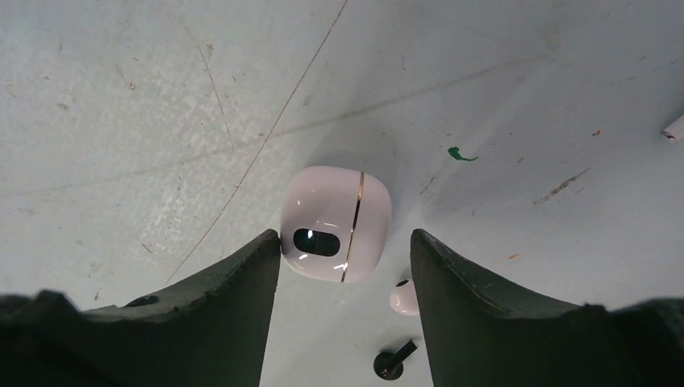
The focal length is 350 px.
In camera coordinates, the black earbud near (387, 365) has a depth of 204mm.
